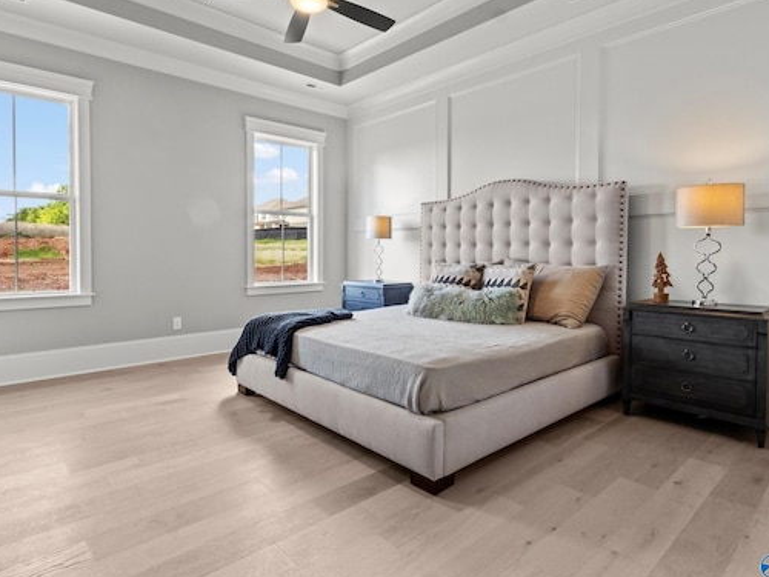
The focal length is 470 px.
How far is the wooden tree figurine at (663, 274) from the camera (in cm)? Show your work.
Edge pixels: (663, 253), (655, 302)
True size ~ 32.2 cm
Size in pixels = sqrt((663 - 655)**2 + (302 - 253)**2) = 50 px
Depth = focal length * true size / size in pixels = 470 * 32.2 / 50 = 302.7 cm
